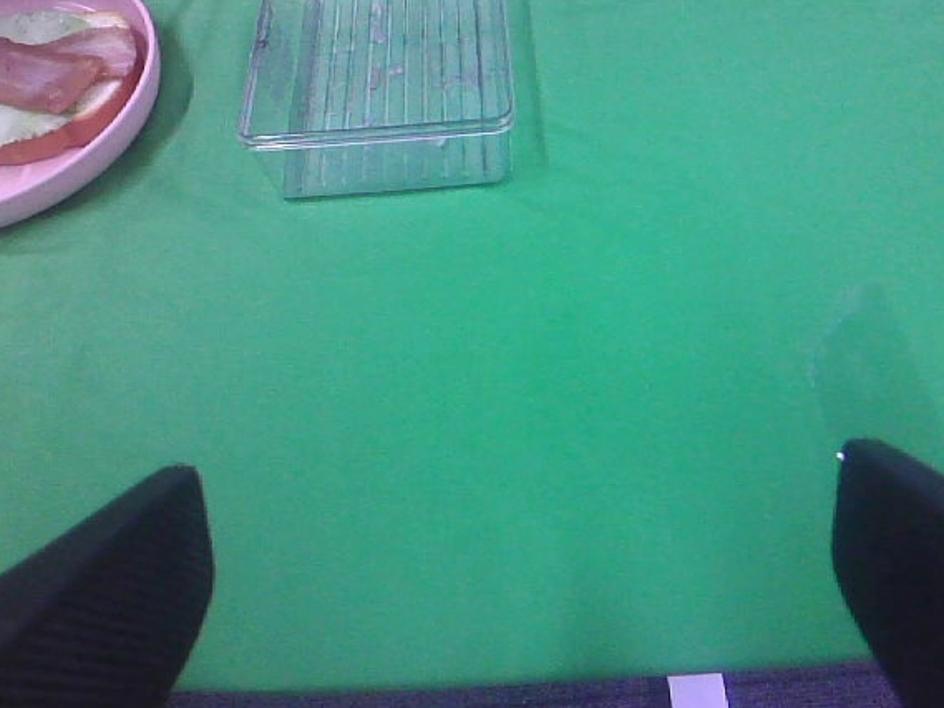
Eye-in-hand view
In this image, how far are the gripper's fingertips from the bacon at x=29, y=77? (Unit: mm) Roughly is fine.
446 mm.
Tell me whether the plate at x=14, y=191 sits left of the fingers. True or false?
True.
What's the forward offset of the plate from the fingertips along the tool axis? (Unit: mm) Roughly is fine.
299 mm.
